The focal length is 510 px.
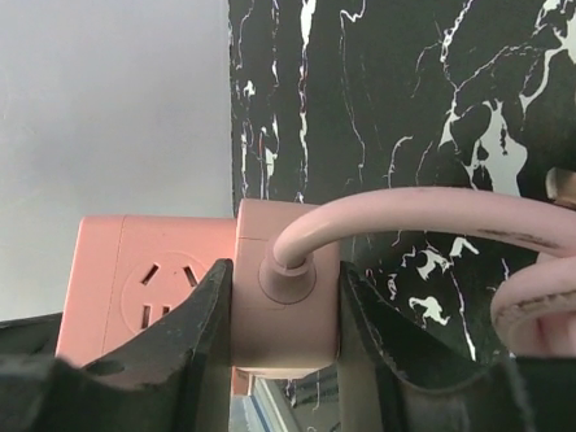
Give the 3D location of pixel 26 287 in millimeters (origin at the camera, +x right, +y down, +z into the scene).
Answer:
(-247, 67, 481)

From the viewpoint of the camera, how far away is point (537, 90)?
12.3 cm

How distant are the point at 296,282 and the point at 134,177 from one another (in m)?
0.349

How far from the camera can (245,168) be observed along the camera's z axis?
370mm

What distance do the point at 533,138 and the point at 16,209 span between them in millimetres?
415

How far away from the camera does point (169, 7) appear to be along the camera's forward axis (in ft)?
1.193

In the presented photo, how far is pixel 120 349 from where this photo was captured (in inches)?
3.29

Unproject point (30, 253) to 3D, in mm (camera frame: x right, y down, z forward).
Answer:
(-232, 34, 458)

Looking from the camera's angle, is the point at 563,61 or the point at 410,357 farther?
the point at 563,61

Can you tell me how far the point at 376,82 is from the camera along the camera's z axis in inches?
7.38

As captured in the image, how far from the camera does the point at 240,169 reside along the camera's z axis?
38.2cm

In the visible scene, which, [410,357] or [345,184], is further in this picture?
[345,184]

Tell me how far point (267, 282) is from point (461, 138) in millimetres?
74

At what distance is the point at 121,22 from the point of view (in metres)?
0.360

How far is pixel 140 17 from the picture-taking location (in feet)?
1.189

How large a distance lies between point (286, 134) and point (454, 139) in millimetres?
138

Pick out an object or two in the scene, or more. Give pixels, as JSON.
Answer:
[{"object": "pink cable", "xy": [418, 217]}]

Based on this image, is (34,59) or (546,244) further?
(34,59)
